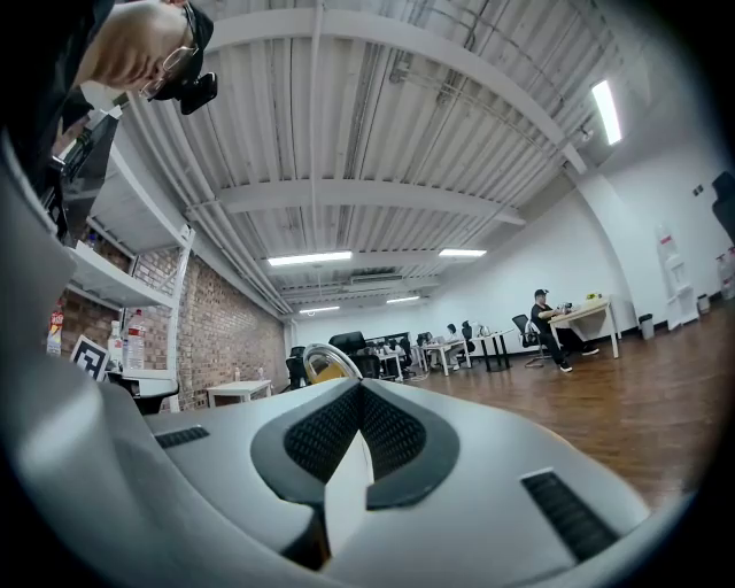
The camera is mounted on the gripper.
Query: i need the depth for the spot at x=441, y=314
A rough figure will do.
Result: 499 centimeters
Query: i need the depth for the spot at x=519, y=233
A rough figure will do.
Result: 283 centimeters
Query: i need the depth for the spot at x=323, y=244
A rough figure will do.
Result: 296 centimeters
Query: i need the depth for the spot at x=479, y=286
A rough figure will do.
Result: 390 centimeters
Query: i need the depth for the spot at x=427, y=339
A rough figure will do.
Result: 480 centimeters
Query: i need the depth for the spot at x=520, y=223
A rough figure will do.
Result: 266 centimeters
